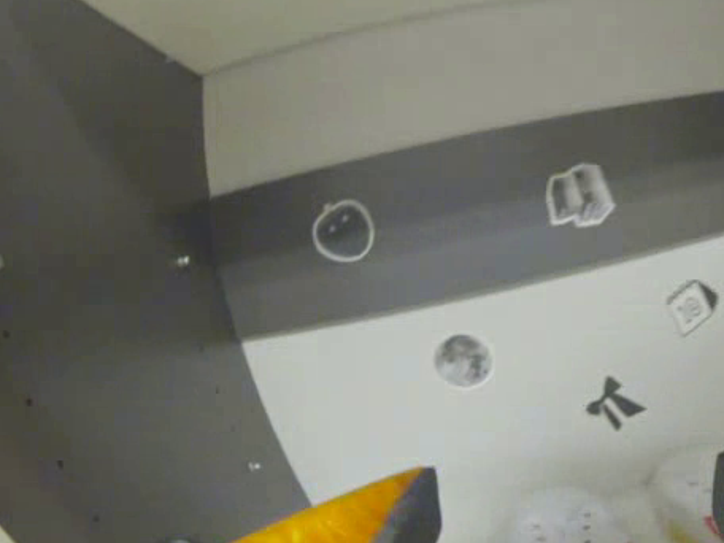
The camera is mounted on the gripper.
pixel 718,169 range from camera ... 32 cm
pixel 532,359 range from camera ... 37 cm
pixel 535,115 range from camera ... 36 cm
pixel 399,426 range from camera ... 40 cm
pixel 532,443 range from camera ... 37 cm
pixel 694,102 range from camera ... 33 cm
